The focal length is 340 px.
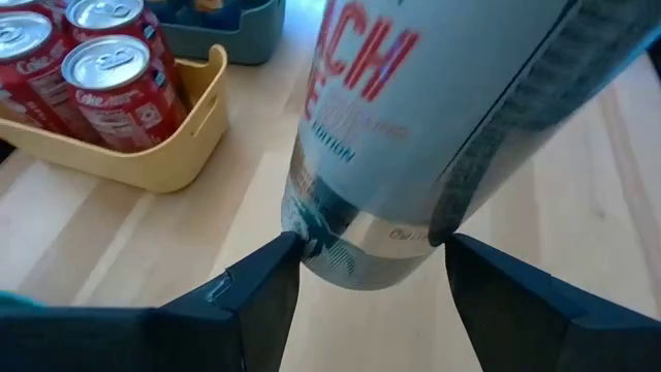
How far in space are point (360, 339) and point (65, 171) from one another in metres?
0.320

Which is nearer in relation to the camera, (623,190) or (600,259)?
(600,259)

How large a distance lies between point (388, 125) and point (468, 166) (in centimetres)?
1.9

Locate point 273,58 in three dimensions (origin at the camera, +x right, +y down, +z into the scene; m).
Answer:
(-0.078, -0.170, 0.433)

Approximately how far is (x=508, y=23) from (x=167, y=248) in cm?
30.3

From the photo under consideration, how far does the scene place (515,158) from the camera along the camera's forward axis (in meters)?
0.070

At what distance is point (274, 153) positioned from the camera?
0.349 metres

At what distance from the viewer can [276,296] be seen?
0.261ft

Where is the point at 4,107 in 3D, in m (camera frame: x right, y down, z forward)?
(-0.278, -0.069, 0.280)

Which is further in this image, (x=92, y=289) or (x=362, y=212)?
(x=92, y=289)

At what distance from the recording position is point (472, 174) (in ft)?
0.232

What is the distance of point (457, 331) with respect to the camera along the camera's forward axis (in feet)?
0.870

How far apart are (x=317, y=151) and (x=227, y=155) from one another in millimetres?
285

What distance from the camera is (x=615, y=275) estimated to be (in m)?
0.298

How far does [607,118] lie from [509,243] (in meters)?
0.244

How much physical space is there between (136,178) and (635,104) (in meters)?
0.584

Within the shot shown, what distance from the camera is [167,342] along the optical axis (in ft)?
0.131

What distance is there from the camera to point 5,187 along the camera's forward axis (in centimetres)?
31.0

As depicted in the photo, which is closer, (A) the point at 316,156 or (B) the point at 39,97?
(A) the point at 316,156

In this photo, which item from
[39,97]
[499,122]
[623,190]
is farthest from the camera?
[623,190]

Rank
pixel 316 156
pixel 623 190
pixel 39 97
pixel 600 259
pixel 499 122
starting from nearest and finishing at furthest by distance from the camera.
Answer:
1. pixel 499 122
2. pixel 316 156
3. pixel 39 97
4. pixel 600 259
5. pixel 623 190

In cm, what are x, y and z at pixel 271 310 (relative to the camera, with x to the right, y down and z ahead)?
(-1.4, 2.8, 7.6)

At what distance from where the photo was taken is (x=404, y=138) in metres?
0.066
